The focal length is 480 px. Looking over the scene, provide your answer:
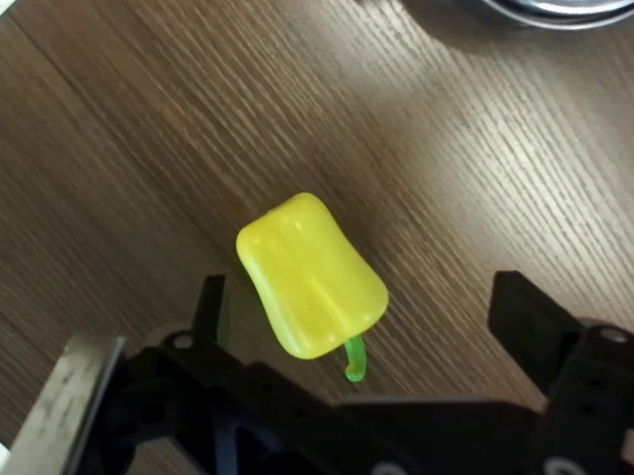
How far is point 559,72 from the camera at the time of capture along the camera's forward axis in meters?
0.202

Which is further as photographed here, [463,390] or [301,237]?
[463,390]

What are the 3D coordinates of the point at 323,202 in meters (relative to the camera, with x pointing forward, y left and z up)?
(0.209, -0.003, 0.015)

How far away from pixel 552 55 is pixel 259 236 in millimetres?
138

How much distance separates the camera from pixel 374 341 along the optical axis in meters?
0.224

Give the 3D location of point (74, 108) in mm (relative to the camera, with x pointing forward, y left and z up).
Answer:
(195, 101, 54)

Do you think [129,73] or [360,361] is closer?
[129,73]

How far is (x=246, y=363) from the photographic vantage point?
22.4 cm

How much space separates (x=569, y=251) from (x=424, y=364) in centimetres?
8.0

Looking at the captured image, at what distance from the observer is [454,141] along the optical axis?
0.675ft

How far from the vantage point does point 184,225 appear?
20.8 centimetres

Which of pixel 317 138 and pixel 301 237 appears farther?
pixel 317 138

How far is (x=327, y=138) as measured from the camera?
0.203m

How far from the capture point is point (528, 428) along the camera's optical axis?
89 mm

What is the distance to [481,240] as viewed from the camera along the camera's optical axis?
0.216 m

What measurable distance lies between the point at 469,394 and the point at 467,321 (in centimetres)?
3.7

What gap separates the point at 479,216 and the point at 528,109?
0.047 m

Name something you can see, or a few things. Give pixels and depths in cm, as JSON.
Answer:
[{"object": "pepper", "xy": [313, 280], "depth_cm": 17.5}]
